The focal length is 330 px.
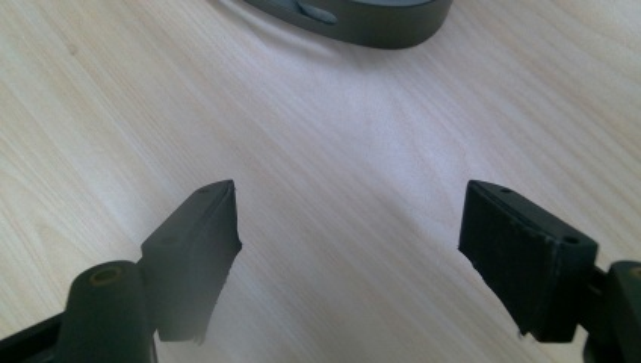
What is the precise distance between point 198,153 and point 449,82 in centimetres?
13.3

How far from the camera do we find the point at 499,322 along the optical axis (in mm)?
159

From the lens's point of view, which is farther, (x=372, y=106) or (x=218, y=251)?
(x=372, y=106)

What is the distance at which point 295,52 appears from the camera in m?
0.169

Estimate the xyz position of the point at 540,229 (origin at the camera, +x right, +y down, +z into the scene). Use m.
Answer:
(0.046, 0.010, 0.069)

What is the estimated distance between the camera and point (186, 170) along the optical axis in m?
0.174

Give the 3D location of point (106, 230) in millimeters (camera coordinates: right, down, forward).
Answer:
(-116, 27, 178)

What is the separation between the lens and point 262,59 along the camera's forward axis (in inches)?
6.71

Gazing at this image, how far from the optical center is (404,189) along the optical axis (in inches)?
6.43

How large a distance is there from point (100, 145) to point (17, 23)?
0.086 metres

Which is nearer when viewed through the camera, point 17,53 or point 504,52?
point 504,52

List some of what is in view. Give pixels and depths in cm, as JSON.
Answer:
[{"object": "tray wall", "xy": [378, 18], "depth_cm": 13.5}]

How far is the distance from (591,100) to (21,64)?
0.299 metres

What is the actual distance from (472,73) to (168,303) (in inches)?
6.33

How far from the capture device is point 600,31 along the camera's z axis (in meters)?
0.154

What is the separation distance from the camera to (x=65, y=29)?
0.181 metres

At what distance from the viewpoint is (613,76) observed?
0.504 feet

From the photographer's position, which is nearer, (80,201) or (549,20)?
(549,20)
